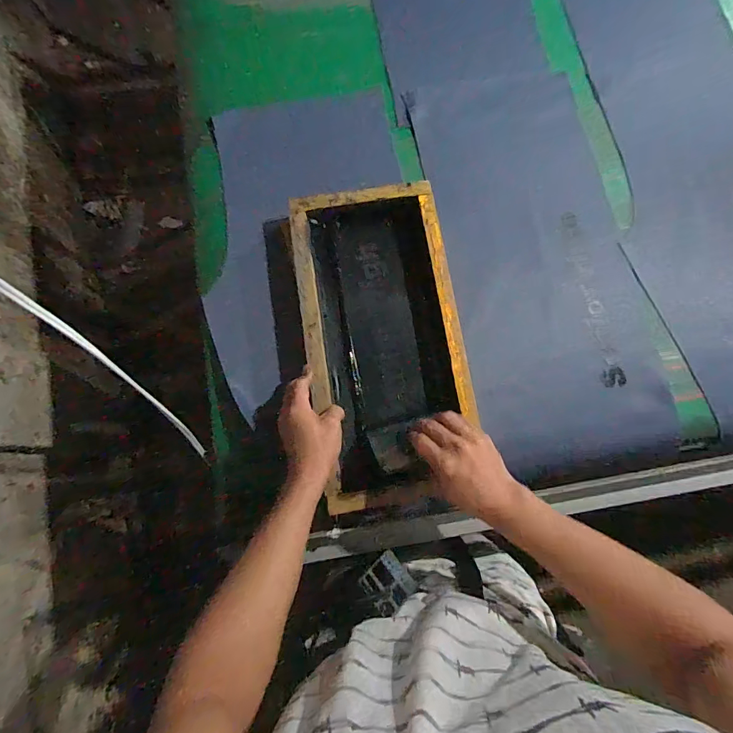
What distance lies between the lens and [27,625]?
0.937 m

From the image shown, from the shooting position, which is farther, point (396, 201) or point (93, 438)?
point (93, 438)

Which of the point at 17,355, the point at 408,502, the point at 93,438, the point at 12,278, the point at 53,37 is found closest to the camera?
the point at 408,502

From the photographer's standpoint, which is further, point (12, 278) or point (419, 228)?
point (12, 278)

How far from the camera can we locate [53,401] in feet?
3.757

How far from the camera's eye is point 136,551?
1.363m

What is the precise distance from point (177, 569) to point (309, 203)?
139.9cm

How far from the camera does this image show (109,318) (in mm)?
1623

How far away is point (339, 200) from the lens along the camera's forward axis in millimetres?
618

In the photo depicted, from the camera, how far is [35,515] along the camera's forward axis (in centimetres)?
104.5

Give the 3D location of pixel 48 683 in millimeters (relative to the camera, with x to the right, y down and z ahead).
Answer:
(-729, 726, 960)

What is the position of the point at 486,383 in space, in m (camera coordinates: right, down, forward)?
(0.195, 0.027, 0.678)

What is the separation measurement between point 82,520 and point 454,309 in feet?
4.173

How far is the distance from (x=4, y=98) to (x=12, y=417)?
3.827 ft

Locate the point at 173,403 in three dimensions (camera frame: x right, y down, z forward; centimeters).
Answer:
(-88.9, 16.8, 192.6)

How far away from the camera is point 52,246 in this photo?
4.614ft

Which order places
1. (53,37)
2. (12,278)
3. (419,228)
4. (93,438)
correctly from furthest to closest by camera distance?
1. (53,37)
2. (93,438)
3. (12,278)
4. (419,228)

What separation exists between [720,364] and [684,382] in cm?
13.6

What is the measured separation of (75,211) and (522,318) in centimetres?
179.8

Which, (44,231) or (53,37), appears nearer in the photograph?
(44,231)

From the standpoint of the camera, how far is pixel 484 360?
26.45 inches

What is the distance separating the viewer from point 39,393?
3.553 feet

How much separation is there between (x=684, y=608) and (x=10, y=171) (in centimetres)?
188.8
